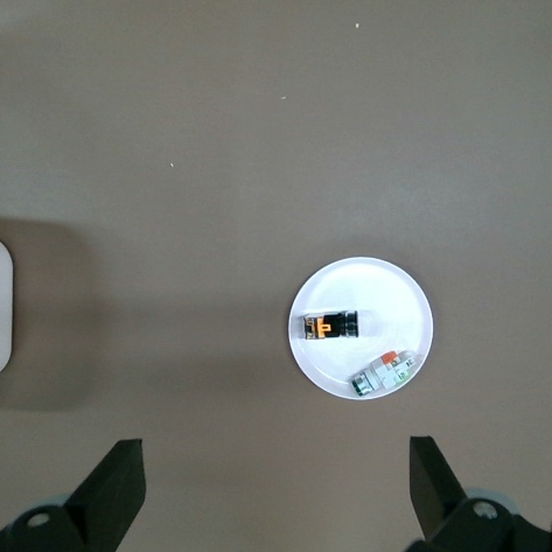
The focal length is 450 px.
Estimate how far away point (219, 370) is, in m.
0.605
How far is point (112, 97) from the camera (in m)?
0.580
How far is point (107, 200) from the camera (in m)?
0.591
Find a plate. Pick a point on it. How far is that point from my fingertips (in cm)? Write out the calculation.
Where the fingertips would meet: at (276, 446), depth ≈ 16.4 cm
Plate: at (369, 286), depth ≈ 58.8 cm
Ahead = object depth - fingertip depth = 58.8 - 16.4 = 42.4 cm
Right of the fingertips ≈ 9.3 cm
Down from the fingertips ≈ -5.4 cm
Distance = √(ahead² + right² + down²) = √(42.4² + 9.3² + (-5.4)²) = 43.7 cm
